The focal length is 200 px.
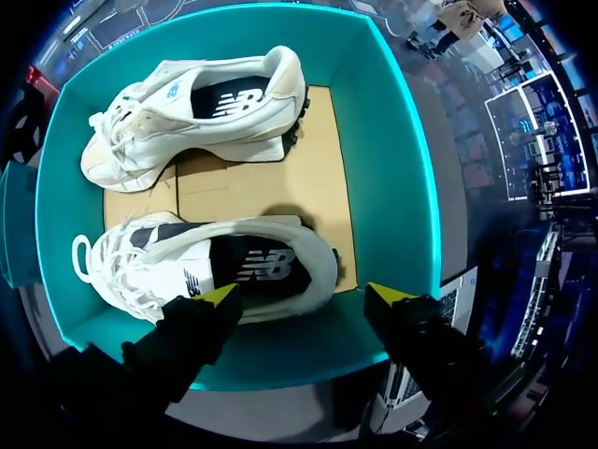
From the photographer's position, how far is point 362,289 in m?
0.228

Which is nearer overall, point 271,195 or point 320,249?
point 320,249

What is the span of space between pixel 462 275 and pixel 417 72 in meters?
0.441

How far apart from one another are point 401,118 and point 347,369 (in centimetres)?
18.1

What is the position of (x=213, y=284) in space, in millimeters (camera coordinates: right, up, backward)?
(-59, -46, -116)

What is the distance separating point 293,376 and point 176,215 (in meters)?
0.205

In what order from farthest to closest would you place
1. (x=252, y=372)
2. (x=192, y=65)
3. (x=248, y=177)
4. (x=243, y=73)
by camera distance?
1. (x=248, y=177)
2. (x=243, y=73)
3. (x=192, y=65)
4. (x=252, y=372)

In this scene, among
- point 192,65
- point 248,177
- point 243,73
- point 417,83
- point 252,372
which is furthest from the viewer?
point 417,83

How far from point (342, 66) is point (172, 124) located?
0.204 m

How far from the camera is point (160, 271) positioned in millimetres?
113

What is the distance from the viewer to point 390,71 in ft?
0.391

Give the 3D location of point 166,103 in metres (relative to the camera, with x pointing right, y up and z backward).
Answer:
(-0.101, 0.083, -0.103)

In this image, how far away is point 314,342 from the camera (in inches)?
5.18

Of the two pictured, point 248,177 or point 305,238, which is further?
point 248,177

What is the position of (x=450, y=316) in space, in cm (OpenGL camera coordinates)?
(29.5, -20.2, -27.4)

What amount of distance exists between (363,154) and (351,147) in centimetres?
2.7

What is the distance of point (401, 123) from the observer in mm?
127

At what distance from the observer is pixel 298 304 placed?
0.125 metres

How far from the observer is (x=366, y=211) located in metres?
0.203

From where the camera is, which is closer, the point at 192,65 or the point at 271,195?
the point at 192,65

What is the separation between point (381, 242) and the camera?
0.180 m

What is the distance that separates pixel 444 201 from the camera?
287mm

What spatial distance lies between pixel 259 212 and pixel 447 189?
12.73 inches
